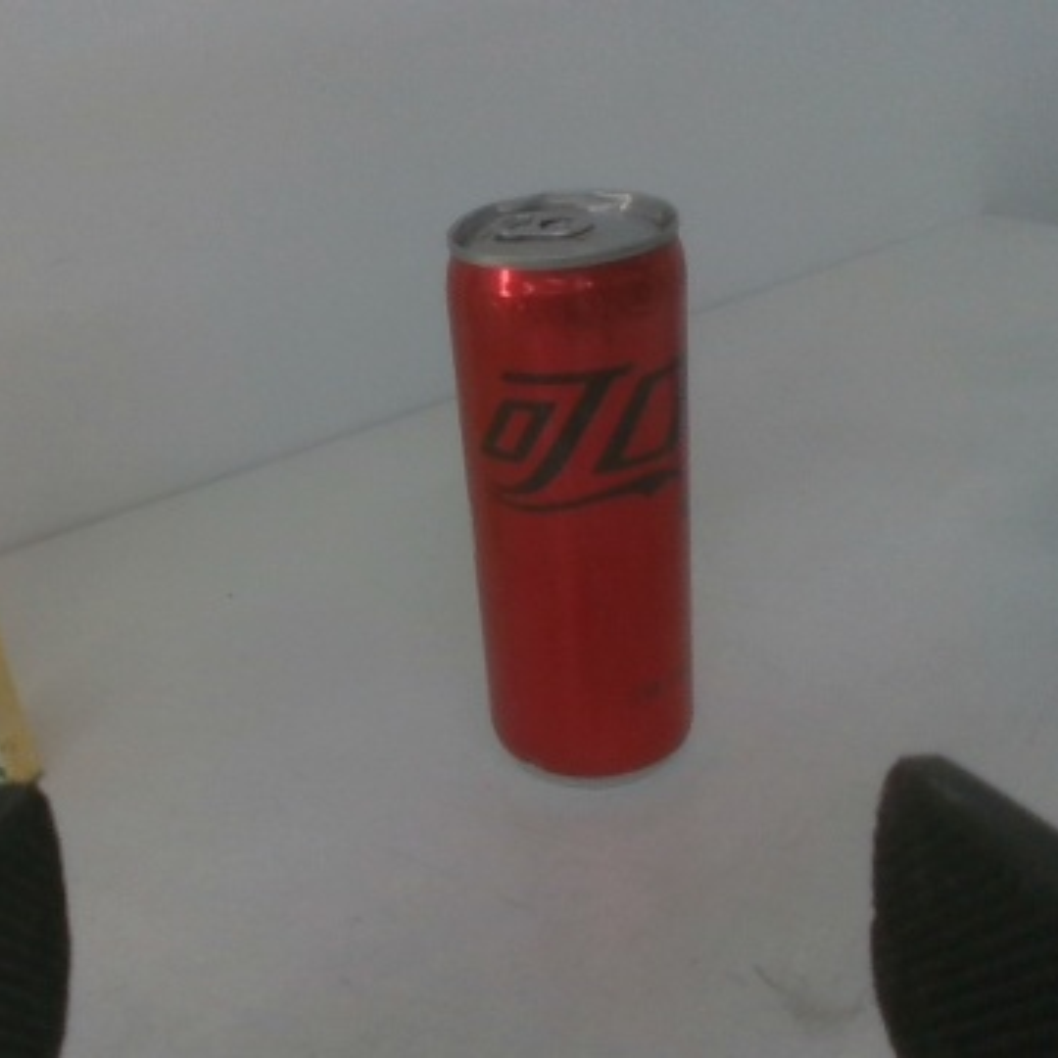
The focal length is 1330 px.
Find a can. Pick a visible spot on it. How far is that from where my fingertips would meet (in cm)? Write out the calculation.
Where the fingertips would meet: at (477, 856), depth ≈ 11.9 cm
Can: at (574, 483), depth ≈ 30.8 cm
Forward = object depth - fingertip depth = 30.8 - 11.9 = 18.9 cm
Right of the fingertips ≈ 2.9 cm
Down from the fingertips ≈ -4.1 cm
Total distance = √(forward² + right² + down²) = √(18.9² + 2.9² + (-4.1)²) = 19.6 cm
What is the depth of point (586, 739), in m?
0.353
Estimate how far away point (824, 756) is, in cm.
36.2
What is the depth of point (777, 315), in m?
0.676
